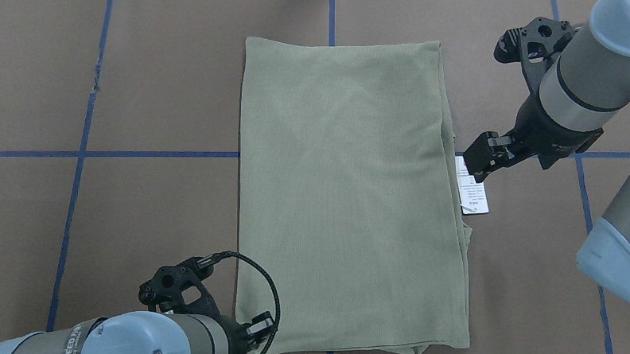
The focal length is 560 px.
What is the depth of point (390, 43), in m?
0.980
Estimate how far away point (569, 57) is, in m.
0.484
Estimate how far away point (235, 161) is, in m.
0.894
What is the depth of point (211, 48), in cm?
97.7
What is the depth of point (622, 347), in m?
0.794
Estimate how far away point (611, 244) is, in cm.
45.7
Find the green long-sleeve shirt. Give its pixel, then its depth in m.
(353, 238), 0.850 m
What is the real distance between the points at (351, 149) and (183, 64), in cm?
33.6
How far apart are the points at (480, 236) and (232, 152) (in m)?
0.414
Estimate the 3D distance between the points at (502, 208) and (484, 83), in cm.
23.2
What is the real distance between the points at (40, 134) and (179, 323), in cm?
57.6
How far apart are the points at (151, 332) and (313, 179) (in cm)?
47.4
